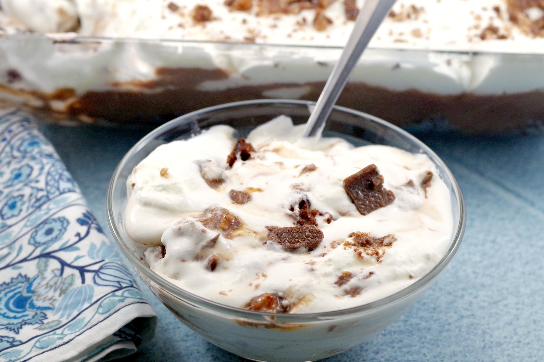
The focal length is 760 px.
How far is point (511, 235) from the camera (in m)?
0.384
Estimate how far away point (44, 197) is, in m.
0.362
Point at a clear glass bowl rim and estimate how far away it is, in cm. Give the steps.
Pixel: (302, 315)
Endpoints: (108, 218), (459, 240)
Size in the image = √((459 − 108)² + (240 − 218)²) = 352 px
Physical size ≈ 12.1 cm
Depth = focal length × physical size / size in the image = 760 × 12.1 / 352 = 26.1 cm
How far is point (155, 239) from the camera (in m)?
0.281
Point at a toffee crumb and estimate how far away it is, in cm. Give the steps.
Pixel: (296, 237)
Endpoints: (266, 237), (323, 236)
Size in the image = √((323 − 266)² + (237 − 236)²) = 57 px
Physical size ≈ 2.1 cm
Depth = focal length × physical size / size in the image = 760 × 2.1 / 57 = 28.0 cm
